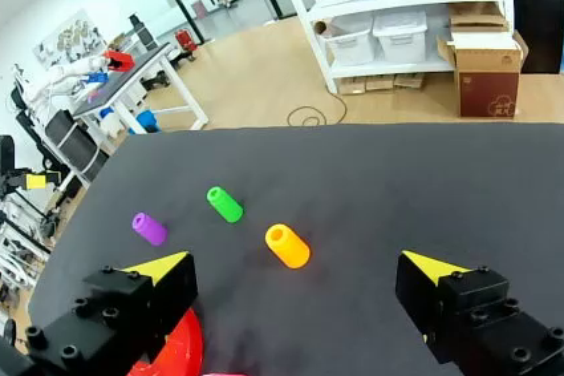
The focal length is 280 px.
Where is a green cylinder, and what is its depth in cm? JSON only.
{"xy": [219, 199], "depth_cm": 36.8}
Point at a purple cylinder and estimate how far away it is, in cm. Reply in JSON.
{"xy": [154, 233], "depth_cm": 40.2}
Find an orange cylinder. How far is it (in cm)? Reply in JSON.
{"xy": [289, 247], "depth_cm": 29.1}
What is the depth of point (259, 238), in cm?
35.7
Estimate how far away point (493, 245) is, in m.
0.235
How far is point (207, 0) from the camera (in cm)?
342.9
